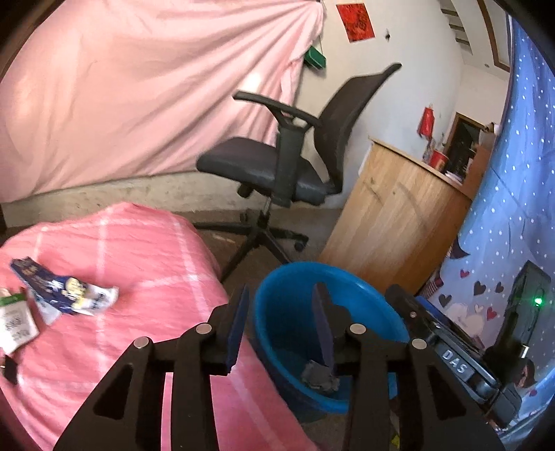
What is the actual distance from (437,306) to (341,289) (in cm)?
20.2

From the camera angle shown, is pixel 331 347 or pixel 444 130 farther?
pixel 444 130

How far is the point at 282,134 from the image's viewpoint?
468 millimetres

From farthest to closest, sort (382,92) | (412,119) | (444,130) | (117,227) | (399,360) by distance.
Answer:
(444,130) → (412,119) → (382,92) → (117,227) → (399,360)

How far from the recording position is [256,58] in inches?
30.65

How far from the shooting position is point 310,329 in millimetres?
428

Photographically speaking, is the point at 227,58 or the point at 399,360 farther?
the point at 227,58

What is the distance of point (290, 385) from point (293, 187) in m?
0.48

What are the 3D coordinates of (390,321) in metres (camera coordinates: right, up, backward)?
(0.198, -0.154, -0.317)

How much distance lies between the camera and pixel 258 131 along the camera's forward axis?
3.454 ft

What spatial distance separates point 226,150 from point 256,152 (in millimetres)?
120

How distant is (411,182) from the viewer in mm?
528

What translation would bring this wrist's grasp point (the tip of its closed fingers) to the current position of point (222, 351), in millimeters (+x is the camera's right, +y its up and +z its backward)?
(-20, -8, 63)

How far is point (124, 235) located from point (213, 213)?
1.07m

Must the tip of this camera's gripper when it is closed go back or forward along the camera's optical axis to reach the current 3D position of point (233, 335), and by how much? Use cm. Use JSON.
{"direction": "back", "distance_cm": 5.3}

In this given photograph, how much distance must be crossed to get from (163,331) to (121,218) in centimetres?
16.5

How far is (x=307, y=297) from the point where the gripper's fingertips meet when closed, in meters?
0.27

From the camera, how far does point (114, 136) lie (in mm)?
672

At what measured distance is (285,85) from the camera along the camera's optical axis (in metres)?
0.91

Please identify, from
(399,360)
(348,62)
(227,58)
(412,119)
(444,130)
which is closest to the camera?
(399,360)

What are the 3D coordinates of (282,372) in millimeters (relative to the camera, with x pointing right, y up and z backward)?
(4, -141, -185)

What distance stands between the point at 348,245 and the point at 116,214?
705 millimetres

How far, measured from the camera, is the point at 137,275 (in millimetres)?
179

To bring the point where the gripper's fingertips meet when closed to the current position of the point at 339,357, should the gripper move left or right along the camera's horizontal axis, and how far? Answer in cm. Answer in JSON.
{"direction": "right", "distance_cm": 2.2}

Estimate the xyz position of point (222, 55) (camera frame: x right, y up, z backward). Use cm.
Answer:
(-26.4, 83.4, -70.5)

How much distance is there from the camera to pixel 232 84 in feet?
2.68

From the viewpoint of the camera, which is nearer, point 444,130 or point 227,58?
point 227,58
